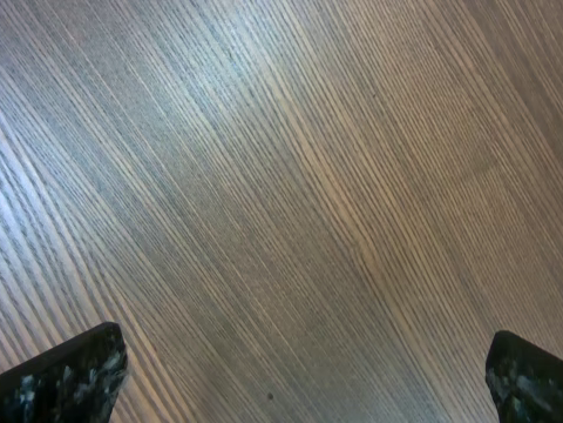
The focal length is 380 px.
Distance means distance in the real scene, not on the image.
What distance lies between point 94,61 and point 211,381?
0.608 feet

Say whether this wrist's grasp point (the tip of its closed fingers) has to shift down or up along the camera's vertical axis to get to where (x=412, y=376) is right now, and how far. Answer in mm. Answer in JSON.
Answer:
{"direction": "down", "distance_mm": 65}

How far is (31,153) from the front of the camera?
0.210 metres

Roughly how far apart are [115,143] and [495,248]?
0.224 metres

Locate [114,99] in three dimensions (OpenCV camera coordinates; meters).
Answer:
(-0.088, -0.059, 0.209)

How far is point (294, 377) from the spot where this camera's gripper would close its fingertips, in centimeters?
14.0

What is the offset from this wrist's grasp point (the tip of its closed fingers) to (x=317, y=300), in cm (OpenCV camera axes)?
(1.4, 1.7, 12.2)

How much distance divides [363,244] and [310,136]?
68 mm

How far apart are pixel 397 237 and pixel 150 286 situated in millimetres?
141

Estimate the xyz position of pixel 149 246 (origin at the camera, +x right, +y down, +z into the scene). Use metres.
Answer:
(-0.072, 0.019, 0.214)

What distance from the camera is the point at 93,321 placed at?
0.216 m

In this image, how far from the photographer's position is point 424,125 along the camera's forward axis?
212 millimetres

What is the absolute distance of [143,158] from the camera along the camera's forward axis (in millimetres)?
211

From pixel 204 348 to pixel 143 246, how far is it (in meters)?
0.067

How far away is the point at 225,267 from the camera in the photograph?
0.707 ft

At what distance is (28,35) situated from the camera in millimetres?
206

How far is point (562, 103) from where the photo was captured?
0.212m

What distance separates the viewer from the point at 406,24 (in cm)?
20.8

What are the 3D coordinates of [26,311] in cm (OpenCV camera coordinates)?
(-13.8, 5.4, 21.6)

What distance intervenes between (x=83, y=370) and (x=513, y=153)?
0.758ft

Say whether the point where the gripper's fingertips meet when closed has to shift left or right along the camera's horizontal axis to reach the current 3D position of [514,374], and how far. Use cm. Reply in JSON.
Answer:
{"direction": "right", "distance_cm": 4.5}

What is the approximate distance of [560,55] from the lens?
8.26 inches
